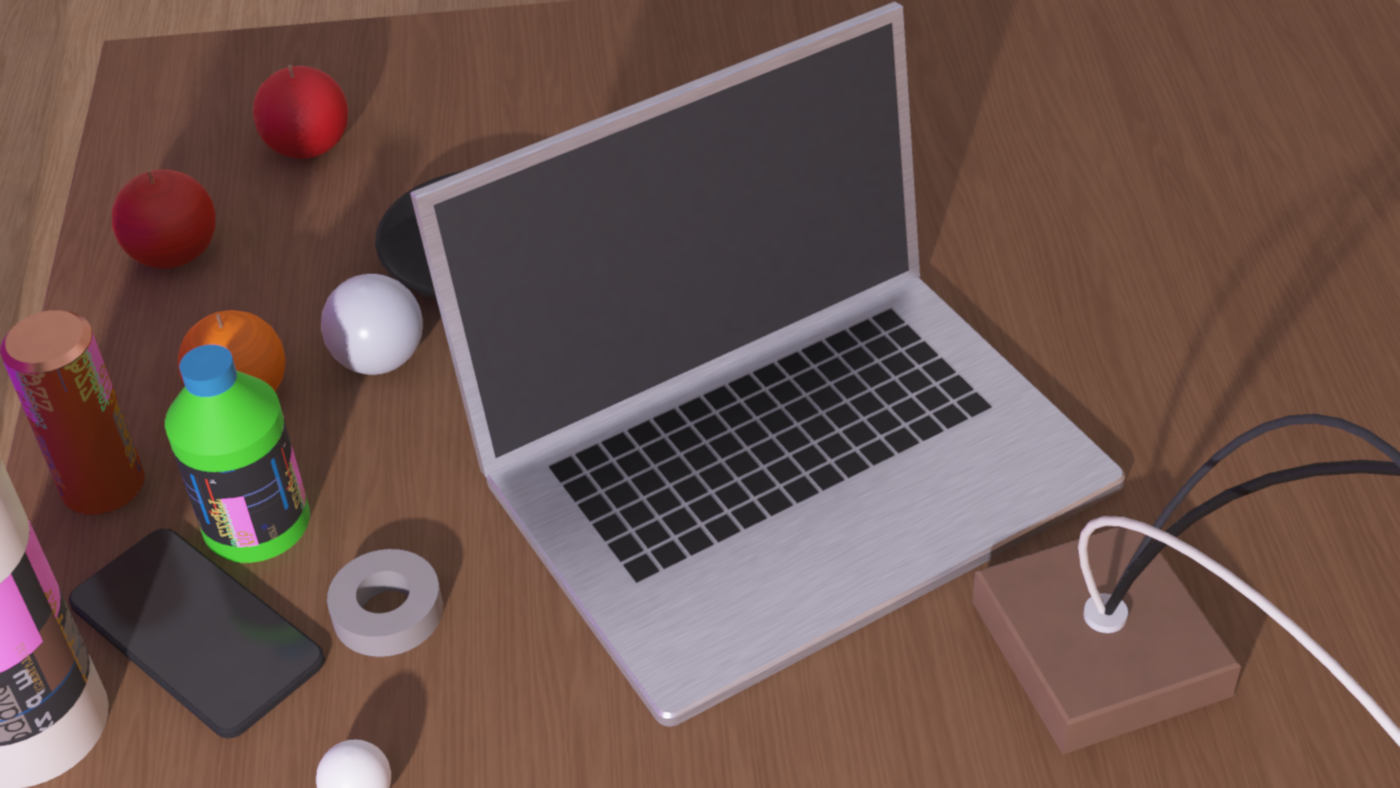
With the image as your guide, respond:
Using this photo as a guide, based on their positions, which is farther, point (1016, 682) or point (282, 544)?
point (282, 544)

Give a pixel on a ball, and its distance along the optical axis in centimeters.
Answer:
(371, 324), 122.0 centimeters

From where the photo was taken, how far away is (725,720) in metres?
1.06

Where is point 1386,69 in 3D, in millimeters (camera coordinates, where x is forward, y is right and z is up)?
(1460, 532, 252)

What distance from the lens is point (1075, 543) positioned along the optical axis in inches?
43.23

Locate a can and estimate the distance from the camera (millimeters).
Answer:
(73, 411), 1119 millimeters

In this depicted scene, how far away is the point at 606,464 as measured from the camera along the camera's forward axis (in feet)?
3.88

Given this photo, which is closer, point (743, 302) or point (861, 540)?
point (861, 540)

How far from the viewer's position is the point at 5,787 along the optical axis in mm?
1046

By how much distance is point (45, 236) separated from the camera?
2.36 meters

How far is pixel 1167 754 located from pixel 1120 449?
0.748 feet

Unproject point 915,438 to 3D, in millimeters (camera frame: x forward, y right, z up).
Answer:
(1188, 136, -28)

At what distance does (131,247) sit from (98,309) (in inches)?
1.98

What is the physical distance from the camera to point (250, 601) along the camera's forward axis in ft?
3.68

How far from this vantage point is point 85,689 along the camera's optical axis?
1.04 meters

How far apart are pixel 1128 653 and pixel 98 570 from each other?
618 mm

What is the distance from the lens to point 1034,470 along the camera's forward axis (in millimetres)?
1166

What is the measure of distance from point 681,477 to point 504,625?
14.7 cm

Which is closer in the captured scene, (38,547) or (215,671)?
(38,547)
